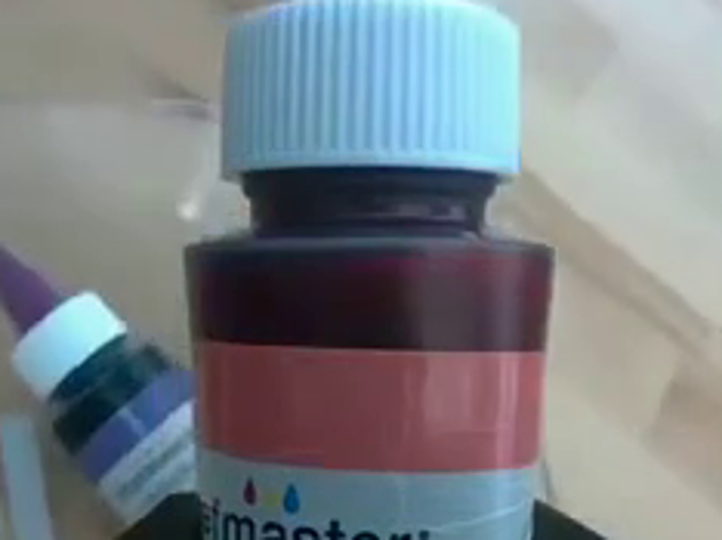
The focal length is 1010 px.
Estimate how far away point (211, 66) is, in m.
0.317
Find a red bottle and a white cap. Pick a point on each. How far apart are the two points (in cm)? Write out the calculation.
Red bottle: pixel (368, 307), depth: about 8.3 cm
White cap: pixel (78, 325), depth: about 24.3 cm
Gap across the image: about 5.5 cm
Depth gap = 24.3 - 8.3 = 16.0 cm
Straight-line distance = sqrt(gap across the image^2 + depth gap^2) = sqrt(5.5^2 + 16.0^2) = 16.9 cm
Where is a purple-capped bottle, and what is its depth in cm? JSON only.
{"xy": [112, 387], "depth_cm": 24.3}
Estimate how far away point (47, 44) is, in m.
0.301
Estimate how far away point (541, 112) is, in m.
0.352
